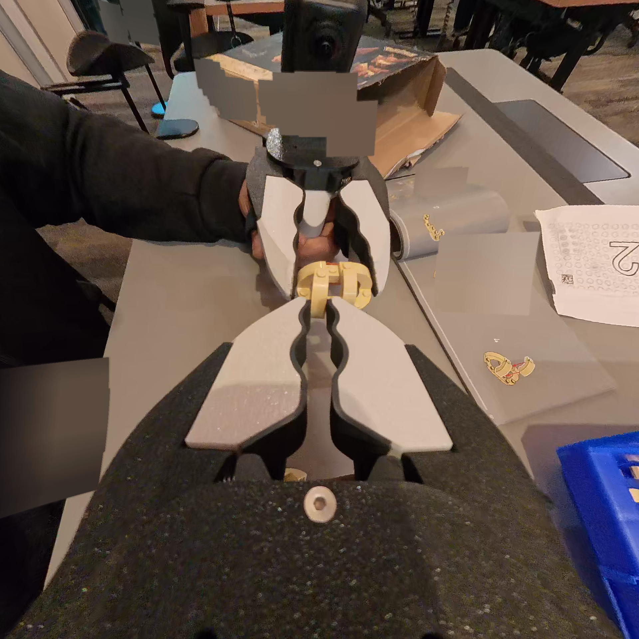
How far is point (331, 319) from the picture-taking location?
4.65 inches

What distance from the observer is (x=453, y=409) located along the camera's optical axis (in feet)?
0.24

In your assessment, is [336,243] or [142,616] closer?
[142,616]

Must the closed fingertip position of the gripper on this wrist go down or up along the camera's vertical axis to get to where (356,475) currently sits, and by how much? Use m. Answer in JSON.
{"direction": "down", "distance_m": 0.124}

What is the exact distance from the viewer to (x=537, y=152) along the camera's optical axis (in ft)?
1.38

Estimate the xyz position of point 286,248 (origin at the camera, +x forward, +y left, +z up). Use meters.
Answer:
(0.162, 0.020, 0.043)

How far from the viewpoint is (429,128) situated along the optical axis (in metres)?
0.45

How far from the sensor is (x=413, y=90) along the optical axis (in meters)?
0.48

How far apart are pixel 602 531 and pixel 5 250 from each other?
447 mm

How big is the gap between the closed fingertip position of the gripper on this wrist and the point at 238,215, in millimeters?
182

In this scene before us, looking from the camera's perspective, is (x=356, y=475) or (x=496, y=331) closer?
(x=356, y=475)

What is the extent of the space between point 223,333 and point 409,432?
0.750ft

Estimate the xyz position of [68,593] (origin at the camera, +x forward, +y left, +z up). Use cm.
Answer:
(4.2, 3.9, -4.3)

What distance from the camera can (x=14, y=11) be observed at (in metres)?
1.94

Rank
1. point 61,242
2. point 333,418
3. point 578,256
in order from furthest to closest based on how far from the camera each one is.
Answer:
point 61,242, point 578,256, point 333,418

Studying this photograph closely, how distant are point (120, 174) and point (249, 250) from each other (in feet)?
0.48

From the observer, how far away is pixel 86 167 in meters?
0.28

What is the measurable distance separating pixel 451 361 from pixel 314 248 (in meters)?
0.16

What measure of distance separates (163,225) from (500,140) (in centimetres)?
52.4

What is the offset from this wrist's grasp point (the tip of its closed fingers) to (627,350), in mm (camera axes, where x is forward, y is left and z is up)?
(106, -287, -39)

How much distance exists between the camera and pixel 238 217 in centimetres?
27.5

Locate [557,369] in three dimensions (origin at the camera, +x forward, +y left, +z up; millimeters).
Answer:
(238, -211, -45)

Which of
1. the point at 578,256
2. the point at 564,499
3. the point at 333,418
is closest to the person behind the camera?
the point at 333,418

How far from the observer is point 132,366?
0.25 meters

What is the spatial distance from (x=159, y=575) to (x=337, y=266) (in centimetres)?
14.1

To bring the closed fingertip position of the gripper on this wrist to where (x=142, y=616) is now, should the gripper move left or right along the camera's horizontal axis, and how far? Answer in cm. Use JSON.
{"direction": "left", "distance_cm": 2.5}

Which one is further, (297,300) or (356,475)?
(356,475)
